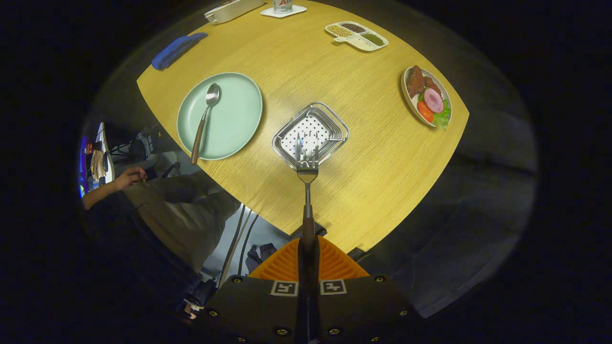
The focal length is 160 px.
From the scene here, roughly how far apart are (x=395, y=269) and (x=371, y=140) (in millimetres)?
518

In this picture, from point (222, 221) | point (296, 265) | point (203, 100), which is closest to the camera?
point (296, 265)

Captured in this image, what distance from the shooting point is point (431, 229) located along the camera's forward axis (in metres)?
0.38

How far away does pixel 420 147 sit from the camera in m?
0.30

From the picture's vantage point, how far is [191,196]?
48.7 centimetres

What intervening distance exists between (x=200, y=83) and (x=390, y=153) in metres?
0.44

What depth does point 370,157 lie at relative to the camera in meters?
0.30

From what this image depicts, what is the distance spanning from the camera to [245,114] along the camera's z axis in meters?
0.26

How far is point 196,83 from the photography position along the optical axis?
0.741ft

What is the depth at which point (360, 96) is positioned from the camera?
0.876ft

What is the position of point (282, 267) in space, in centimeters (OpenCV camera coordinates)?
(-1.8, 6.9, 8.8)

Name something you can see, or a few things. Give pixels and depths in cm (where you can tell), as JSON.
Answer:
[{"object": "wooden table", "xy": [373, 167], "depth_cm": 30.5}, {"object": "fork", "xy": [308, 167], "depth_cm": 16.3}, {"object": "food plate", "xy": [427, 96], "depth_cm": 24.2}, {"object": "pale green plate", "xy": [241, 110], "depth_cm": 25.5}, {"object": "spoon", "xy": [204, 120], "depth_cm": 23.8}, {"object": "wire cutlery holder", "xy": [334, 125]}]

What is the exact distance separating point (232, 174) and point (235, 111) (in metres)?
0.15

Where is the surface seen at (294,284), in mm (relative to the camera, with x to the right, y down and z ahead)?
(-8, 63, 63)

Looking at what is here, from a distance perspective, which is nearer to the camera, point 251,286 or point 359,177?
point 251,286

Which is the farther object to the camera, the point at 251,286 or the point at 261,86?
the point at 261,86

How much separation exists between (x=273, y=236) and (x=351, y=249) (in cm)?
91.9

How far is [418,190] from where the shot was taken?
32.9 centimetres
